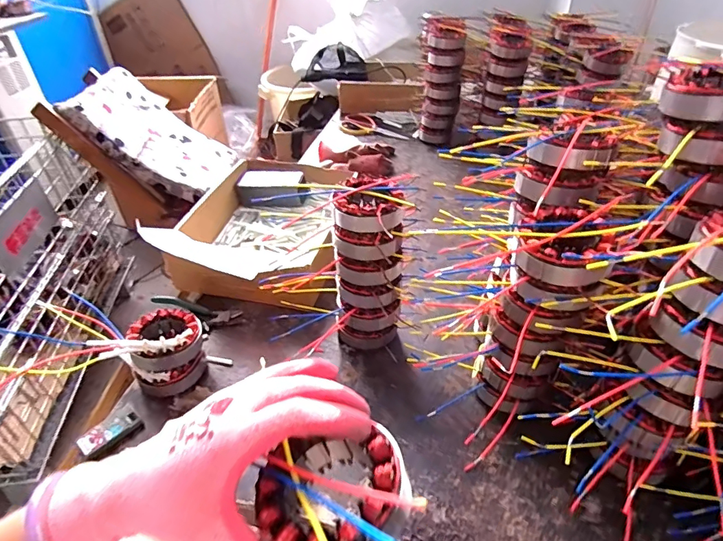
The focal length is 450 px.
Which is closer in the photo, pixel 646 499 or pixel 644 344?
pixel 644 344

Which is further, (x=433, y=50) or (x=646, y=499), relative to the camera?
(x=433, y=50)

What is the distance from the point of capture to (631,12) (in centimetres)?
133.1

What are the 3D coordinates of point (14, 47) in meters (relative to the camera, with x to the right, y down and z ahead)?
(-1.207, -0.779, 1.558)

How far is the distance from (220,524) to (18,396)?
1170 millimetres

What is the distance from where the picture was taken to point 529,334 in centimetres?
46.2

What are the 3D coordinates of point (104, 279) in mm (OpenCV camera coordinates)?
(-783, 26, 1360)

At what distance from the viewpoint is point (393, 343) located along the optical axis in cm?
63.7

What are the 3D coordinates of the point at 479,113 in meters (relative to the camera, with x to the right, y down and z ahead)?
(0.288, -0.384, 1.095)

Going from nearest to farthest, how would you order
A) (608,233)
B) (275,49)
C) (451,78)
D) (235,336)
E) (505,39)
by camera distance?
(608,233) < (235,336) < (505,39) < (451,78) < (275,49)

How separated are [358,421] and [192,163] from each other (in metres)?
1.260

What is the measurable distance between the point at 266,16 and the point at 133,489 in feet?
6.876

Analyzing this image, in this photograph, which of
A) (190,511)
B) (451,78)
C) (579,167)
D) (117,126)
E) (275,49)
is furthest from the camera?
(275,49)

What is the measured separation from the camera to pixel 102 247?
1362 mm

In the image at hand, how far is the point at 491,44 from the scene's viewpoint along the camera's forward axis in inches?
38.43

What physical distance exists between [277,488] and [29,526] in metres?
0.141

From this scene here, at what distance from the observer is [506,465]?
1.651ft

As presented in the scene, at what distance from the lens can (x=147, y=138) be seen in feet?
4.211

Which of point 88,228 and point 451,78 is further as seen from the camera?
point 88,228

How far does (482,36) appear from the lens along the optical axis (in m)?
1.042

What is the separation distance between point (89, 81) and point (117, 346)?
1169 mm

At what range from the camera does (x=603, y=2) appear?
4.429 feet

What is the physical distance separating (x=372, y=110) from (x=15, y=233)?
3.057 feet
